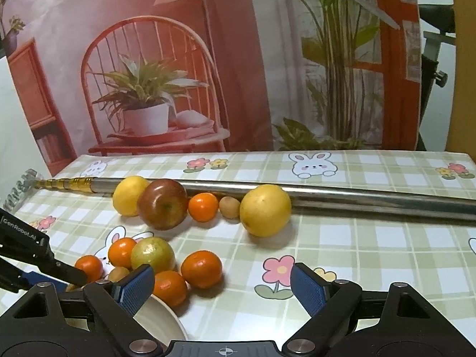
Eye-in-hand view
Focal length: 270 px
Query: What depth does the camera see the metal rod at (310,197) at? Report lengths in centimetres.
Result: 30.6 centimetres
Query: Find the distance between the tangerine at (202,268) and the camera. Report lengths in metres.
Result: 0.244 metres
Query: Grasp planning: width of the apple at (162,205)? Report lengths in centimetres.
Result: 6.4 centimetres
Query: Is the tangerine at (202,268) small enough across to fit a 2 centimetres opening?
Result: Nope
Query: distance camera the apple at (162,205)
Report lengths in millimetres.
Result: 315 millimetres
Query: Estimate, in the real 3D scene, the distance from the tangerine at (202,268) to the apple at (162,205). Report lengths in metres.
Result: 0.106 metres
